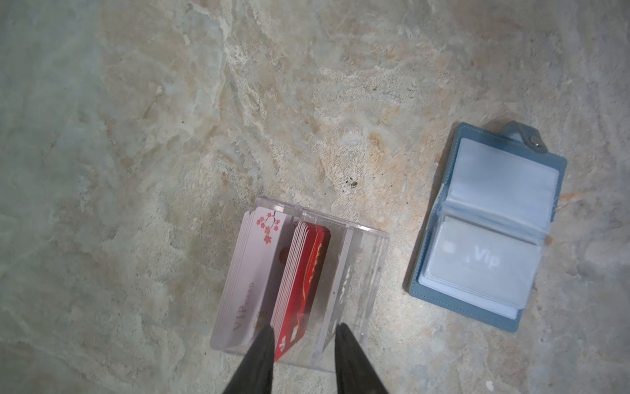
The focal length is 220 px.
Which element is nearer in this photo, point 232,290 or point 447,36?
point 232,290

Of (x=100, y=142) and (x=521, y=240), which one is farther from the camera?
(x=100, y=142)

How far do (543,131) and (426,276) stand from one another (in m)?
0.173

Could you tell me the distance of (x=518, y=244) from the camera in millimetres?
197

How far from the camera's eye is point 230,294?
14.2 centimetres

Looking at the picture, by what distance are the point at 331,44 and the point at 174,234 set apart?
23.2cm

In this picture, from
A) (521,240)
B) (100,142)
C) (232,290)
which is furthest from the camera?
(100,142)

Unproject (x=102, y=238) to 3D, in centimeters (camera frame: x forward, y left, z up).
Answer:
(21.7, 19.8, -2.6)

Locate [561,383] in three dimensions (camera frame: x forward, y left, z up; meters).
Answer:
(0.204, -0.242, -0.150)

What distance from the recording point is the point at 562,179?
7.94 inches

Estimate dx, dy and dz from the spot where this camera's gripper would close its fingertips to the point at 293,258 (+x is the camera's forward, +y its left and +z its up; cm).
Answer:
(4.9, 0.5, 2.1)

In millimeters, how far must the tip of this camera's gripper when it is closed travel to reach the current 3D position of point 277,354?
69

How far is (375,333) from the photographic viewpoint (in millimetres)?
209

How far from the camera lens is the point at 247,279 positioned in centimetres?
14.6

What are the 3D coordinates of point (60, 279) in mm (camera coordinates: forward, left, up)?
(217, 240, -64)

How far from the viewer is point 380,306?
0.209 m

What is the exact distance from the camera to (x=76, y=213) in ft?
0.715

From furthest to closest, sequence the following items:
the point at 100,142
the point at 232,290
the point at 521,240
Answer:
1. the point at 100,142
2. the point at 521,240
3. the point at 232,290

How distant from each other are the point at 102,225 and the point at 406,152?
0.304 meters

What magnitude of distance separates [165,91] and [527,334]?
1.349 ft

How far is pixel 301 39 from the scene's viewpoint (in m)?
0.216

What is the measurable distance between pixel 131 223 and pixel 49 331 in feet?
0.425

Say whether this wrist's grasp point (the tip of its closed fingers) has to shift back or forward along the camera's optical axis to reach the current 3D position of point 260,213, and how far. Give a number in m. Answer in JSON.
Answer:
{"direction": "forward", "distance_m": 0.050}

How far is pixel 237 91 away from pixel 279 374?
259 mm

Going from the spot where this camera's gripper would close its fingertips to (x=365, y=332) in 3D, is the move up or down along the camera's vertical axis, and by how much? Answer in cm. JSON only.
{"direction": "down", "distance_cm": 5.8}

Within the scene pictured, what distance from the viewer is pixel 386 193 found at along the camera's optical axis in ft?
0.693
